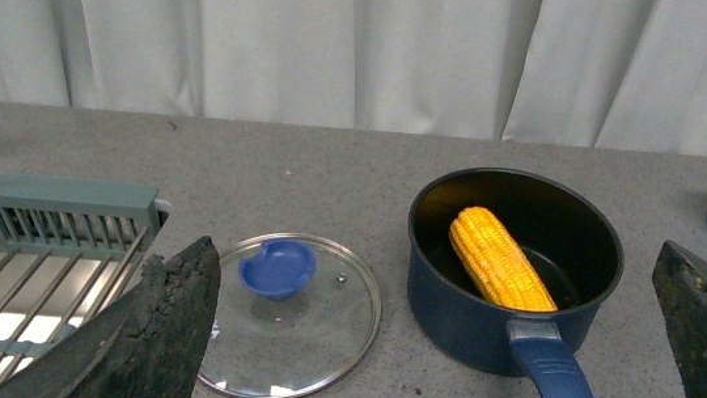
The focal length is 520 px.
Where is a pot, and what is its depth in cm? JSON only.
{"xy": [570, 241], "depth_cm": 46.8}
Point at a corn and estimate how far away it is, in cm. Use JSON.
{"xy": [496, 265], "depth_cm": 42.2}
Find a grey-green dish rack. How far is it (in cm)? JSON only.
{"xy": [58, 245], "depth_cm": 58.4}
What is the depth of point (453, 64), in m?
0.640
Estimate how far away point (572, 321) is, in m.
0.360
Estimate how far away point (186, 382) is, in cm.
8.6
